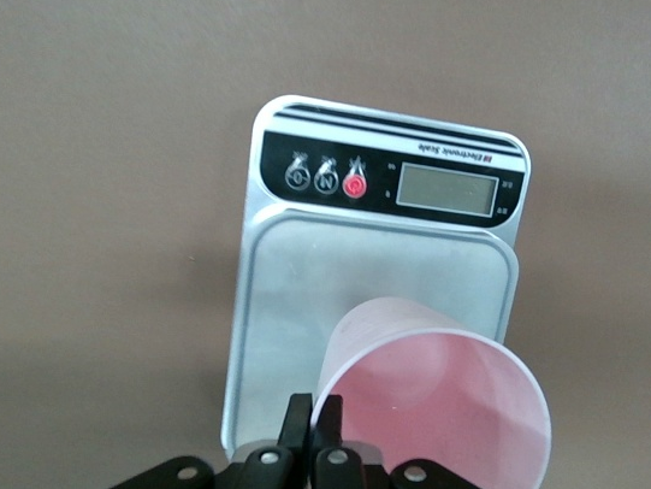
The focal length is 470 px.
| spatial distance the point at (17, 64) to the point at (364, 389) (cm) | 22.5 |
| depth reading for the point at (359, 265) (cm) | 23.4 |
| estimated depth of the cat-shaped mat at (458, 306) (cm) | Not visible. |
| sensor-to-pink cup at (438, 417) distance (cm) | 20.0 |
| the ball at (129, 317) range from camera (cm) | Not visible. |
